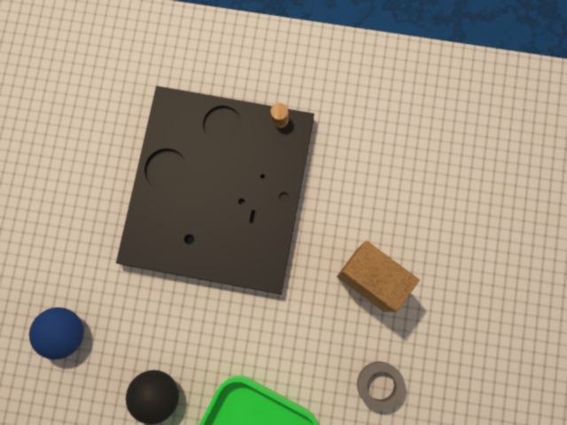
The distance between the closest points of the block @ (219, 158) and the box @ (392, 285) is 58 millimeters.
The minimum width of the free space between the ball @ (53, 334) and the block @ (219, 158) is 70 millimeters.
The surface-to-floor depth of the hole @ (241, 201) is 11 millimeters.
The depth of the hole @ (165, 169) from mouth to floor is 8 millimeters.
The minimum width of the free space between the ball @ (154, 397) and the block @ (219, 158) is 105 millimeters.
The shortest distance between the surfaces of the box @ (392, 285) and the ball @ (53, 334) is 288 millimeters.
